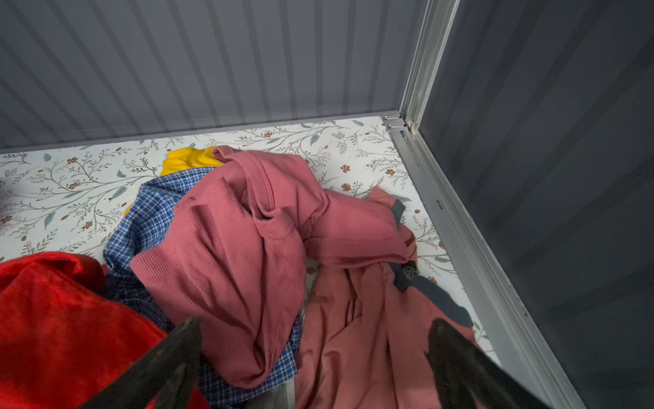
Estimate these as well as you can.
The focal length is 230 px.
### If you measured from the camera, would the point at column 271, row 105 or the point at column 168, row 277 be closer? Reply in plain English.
Of the point at column 271, row 105 and the point at column 168, row 277, the one in front from the camera's view is the point at column 168, row 277.

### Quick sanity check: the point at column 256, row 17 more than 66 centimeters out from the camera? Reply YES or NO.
NO

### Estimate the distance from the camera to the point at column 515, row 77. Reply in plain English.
The camera depth at the point at column 515, row 77 is 27.2 centimeters.

